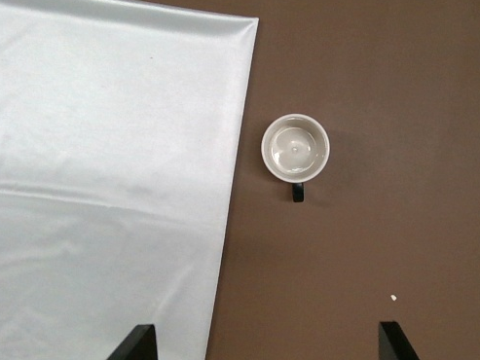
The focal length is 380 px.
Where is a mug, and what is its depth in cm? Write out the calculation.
Location: (294, 145)
Edge pixels: (264, 134), (321, 170)
Apparent span = √((321 - 264)² + (170 - 134)²) = 67 px
Actual span ≈ 10.1 cm
Depth = focal length · actual span / apparent span = 380 · 10.1 / 67 = 57.3 cm
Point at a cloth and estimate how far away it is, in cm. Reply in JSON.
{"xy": [112, 97], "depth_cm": 59.7}
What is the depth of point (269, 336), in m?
0.626
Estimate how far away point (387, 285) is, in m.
0.619
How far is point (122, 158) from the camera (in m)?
0.604
